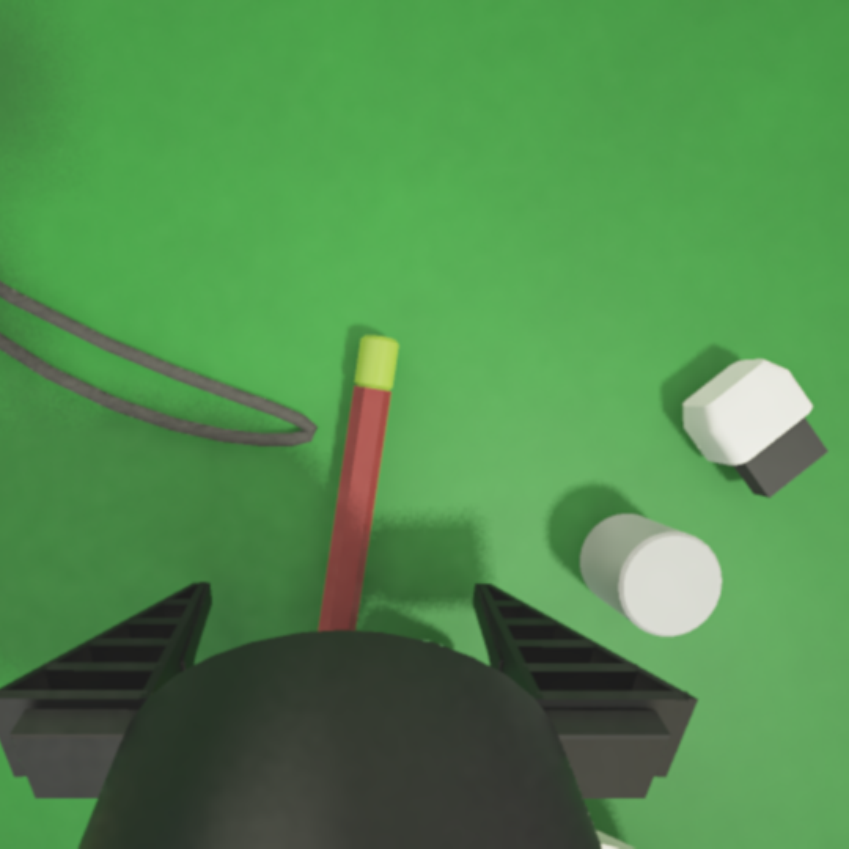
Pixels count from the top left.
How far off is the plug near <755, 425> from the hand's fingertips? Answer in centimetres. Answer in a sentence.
The plug near <755, 425> lies roughly 12.1 centimetres from the fingertips.
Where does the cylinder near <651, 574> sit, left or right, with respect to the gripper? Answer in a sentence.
To reach the cylinder near <651, 574>, the hand has to go right.
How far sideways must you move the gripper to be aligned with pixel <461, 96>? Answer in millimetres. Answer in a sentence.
Taken left-right from the claw, pixel <461, 96> is located 33 millimetres right.
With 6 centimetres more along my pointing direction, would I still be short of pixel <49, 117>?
No
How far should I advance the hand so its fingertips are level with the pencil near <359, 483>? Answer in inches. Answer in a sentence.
For the fingertips to be even with the pencil near <359, 483>, the arm must advance 0.3 inches.
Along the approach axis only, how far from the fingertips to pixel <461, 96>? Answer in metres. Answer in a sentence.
The forward distance from the fingertips along the gripper's pointing direction to pixel <461, 96> is 0.056 metres.
